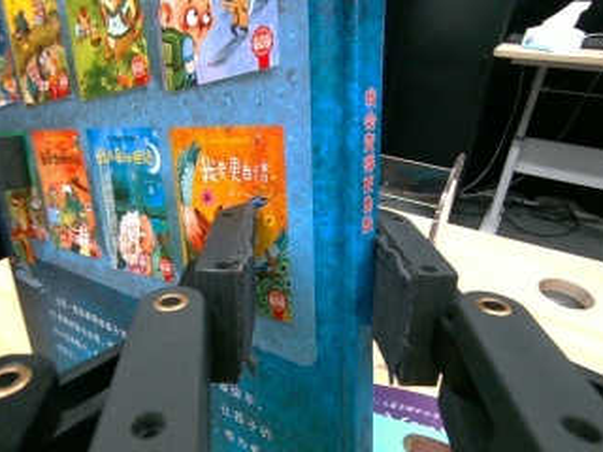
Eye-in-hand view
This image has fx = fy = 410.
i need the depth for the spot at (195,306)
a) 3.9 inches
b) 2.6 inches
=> b)
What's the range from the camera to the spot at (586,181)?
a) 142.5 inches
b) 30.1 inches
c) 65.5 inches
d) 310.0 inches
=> c)
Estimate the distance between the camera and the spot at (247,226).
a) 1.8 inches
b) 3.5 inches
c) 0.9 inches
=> b)
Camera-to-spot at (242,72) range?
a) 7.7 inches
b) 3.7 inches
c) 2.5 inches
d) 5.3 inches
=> b)
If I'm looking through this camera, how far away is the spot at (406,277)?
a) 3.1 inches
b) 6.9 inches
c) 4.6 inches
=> a)
